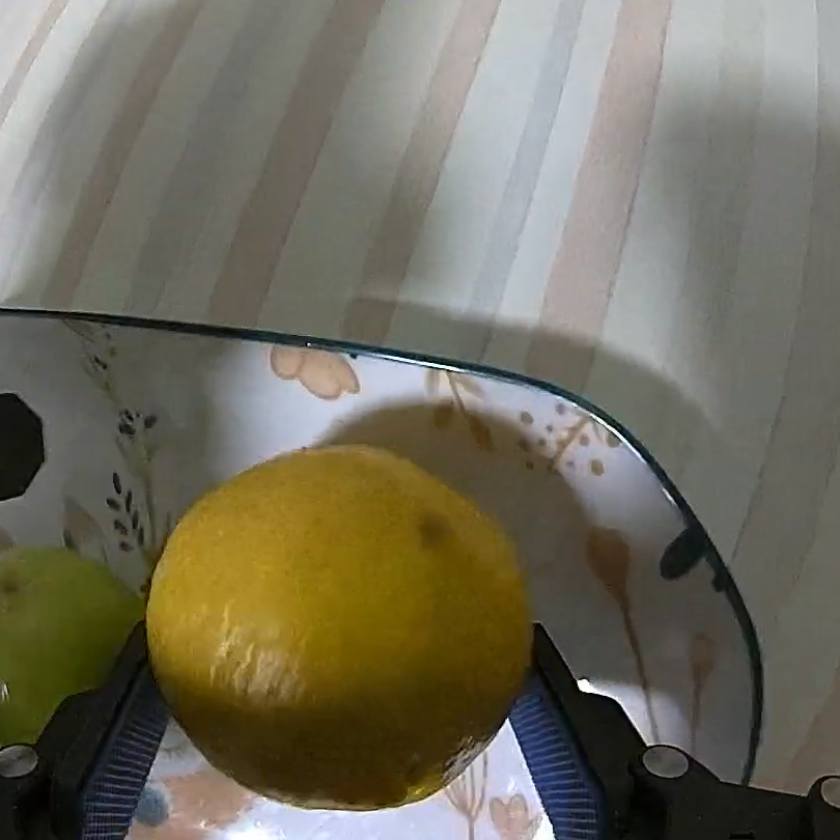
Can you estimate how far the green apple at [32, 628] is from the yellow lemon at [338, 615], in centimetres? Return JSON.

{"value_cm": 6.4}

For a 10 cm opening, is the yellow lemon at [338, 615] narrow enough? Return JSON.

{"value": true}

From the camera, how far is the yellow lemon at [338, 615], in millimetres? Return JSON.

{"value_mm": 82}

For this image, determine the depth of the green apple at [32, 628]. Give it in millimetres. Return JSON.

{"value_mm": 109}

